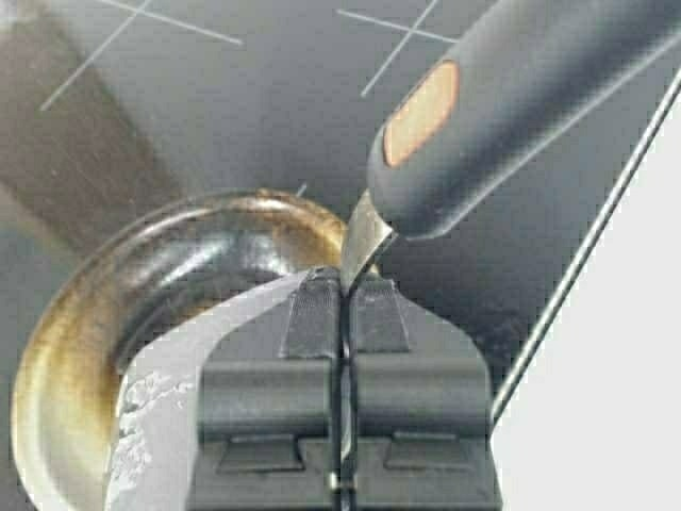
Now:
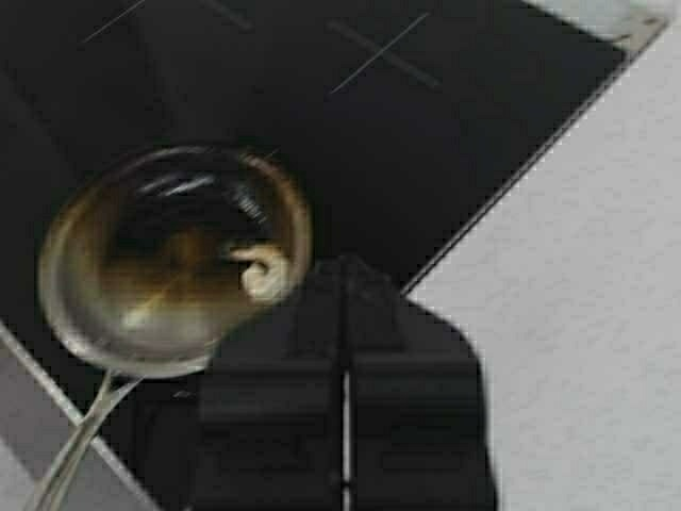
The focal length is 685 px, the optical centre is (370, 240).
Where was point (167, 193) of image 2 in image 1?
[169, 277]
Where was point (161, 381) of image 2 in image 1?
out of view
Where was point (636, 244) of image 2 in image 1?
out of view
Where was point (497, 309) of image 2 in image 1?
out of view
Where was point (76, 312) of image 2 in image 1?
[71, 483]
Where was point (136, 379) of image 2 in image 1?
out of view
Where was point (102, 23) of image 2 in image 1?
[60, 87]
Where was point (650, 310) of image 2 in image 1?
out of view
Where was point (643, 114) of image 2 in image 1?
out of view
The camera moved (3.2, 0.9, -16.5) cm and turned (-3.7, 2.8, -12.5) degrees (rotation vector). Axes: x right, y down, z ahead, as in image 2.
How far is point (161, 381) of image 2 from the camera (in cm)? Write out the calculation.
In image 1: out of view, so can't triangulate
Depth ~ 49.1 cm
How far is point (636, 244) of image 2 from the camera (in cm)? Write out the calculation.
In image 1: out of view, so can't triangulate
Depth ~ 53.6 cm
